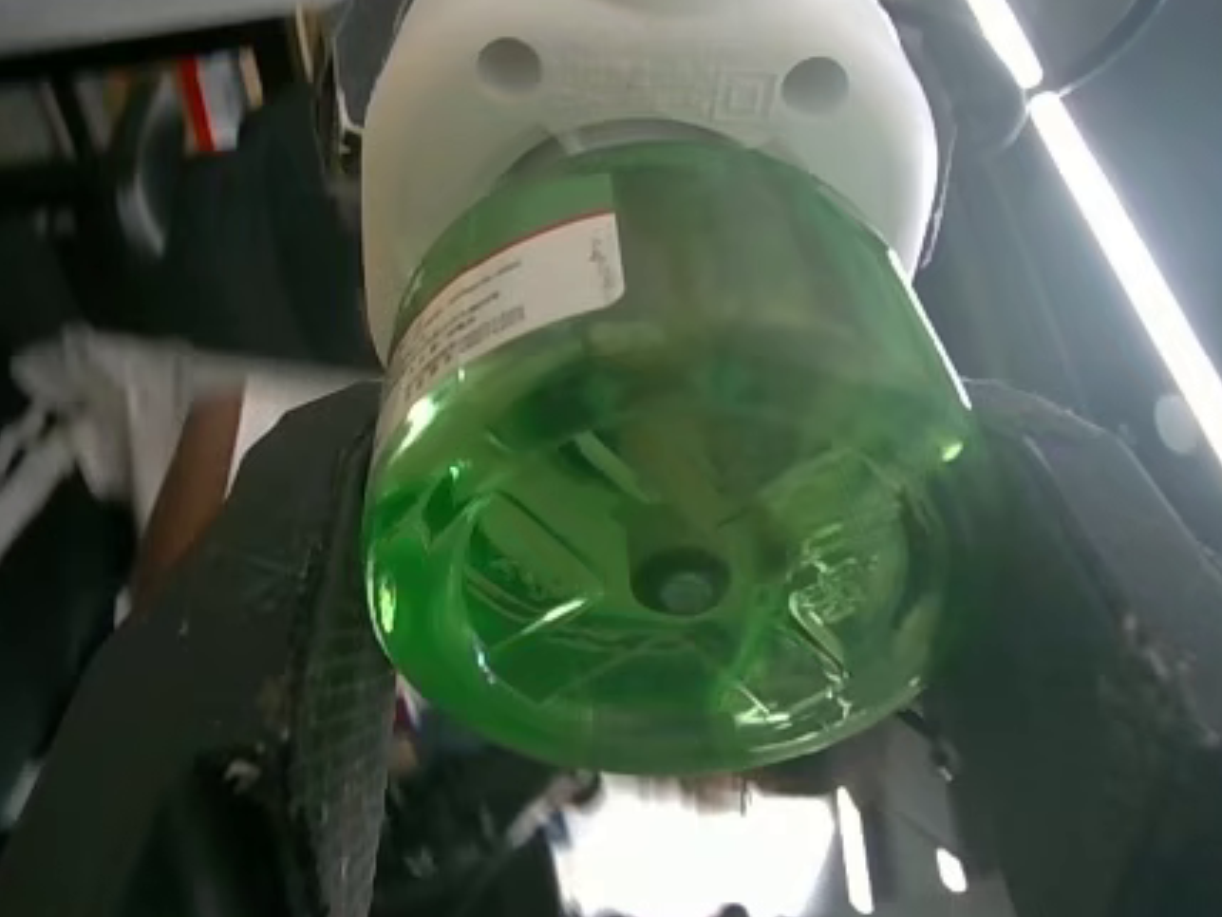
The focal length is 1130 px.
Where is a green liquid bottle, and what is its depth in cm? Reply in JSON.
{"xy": [676, 417], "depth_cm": 6.8}
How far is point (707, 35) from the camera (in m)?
0.09
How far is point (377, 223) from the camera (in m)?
0.10
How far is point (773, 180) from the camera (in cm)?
8.0
